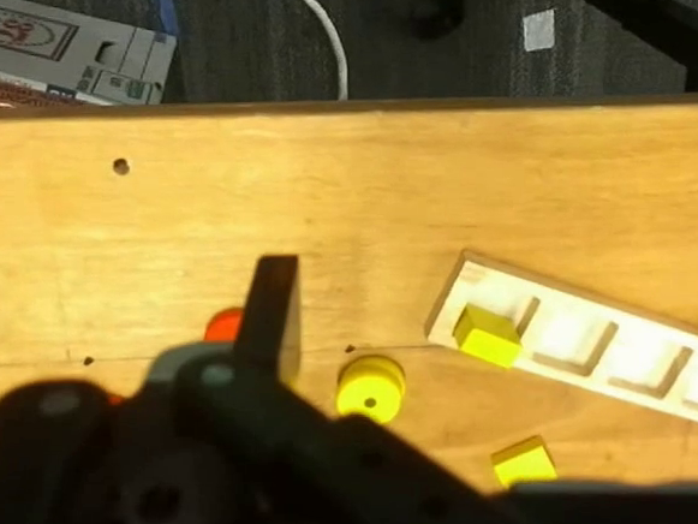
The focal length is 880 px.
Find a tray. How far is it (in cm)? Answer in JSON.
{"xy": [489, 286], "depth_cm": 48.4}
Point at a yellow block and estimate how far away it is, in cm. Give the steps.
Pixel: (489, 337)
Edges: (455, 323), (521, 349)
Size in the image = √((521 - 455)² + (349 - 323)²) = 71 px
Physical size ≈ 3.8 cm
Distance from the camera = focal length · physical size / size in the image = 880 · 3.8 / 71 = 47.1 cm
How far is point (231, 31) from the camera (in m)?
1.288
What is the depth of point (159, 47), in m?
1.221
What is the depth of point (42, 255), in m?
0.467
